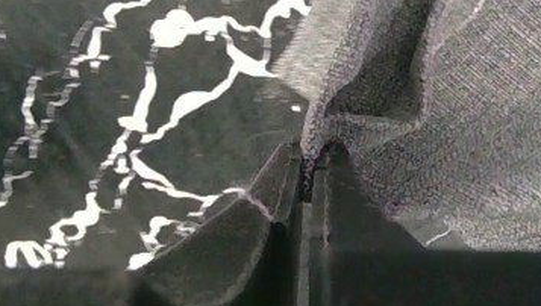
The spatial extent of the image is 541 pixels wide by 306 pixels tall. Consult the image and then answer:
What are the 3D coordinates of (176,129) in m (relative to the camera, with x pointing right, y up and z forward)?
(-0.036, 0.010, 0.263)

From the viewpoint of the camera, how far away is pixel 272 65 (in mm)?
228

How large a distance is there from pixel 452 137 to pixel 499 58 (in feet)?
0.089

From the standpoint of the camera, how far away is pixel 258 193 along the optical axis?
11.1cm

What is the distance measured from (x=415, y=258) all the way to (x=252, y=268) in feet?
0.151

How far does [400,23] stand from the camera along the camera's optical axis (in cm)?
18.4

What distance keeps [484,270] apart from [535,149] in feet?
0.521

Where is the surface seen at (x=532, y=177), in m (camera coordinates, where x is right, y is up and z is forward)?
(0.075, -0.007, 0.183)

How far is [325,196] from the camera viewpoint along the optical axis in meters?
0.108

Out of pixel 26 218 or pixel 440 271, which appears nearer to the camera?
pixel 440 271

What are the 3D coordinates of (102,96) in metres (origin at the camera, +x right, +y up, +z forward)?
(-0.069, 0.024, 0.280)

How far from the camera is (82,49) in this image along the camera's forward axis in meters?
0.277

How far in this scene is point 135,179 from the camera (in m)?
0.286

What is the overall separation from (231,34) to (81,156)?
10.6 centimetres

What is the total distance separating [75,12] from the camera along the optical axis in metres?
0.272

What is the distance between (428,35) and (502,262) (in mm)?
159

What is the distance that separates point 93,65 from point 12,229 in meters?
0.117

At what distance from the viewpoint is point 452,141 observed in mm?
188

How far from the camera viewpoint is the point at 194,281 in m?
0.074
